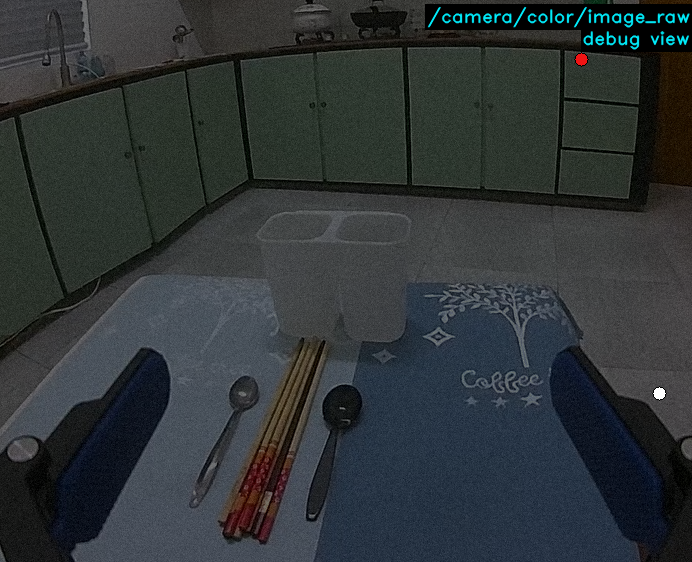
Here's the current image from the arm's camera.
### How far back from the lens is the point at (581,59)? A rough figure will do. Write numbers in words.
one thousand six hundred fifty millimetres

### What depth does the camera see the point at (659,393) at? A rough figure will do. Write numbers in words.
nine hundred sixty-three millimetres

